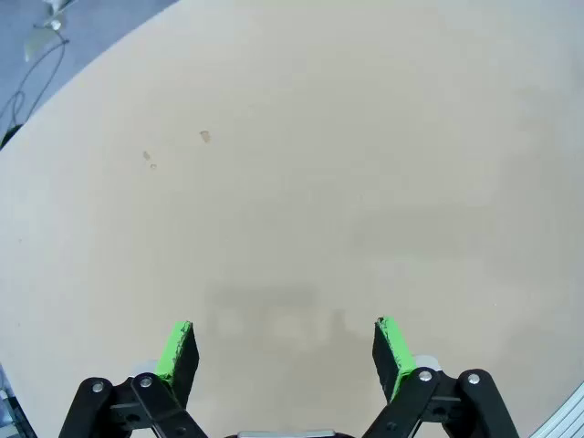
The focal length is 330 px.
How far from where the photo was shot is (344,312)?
23.9cm

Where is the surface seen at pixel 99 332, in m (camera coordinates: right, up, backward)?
(-0.176, -0.100, -0.257)

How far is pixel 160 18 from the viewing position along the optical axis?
0.980 feet

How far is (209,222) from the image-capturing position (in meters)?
0.26

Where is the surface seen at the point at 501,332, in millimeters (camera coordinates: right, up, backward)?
(171, -89, -223)

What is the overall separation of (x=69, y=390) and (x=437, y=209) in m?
0.38

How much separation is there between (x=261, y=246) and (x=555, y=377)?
0.29m

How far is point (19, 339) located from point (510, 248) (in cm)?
50.3

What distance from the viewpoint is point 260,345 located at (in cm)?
24.1

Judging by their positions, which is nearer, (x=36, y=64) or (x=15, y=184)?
(x=15, y=184)

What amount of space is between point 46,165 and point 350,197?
0.32 metres

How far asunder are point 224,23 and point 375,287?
0.28 m

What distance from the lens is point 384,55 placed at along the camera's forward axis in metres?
0.26

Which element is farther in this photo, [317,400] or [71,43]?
[71,43]

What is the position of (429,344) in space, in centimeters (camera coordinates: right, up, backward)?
(10.6, -9.3, -22.8)

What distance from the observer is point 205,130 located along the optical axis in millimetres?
271

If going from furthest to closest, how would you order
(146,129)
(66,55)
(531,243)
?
(66,55), (146,129), (531,243)

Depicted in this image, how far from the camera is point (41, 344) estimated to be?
263mm

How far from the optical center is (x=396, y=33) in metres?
0.26

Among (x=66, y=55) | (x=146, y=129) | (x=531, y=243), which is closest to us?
(x=531, y=243)

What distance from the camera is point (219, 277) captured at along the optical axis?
0.826 feet

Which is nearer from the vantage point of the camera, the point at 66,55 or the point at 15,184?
the point at 15,184

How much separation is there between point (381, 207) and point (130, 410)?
21.4 cm
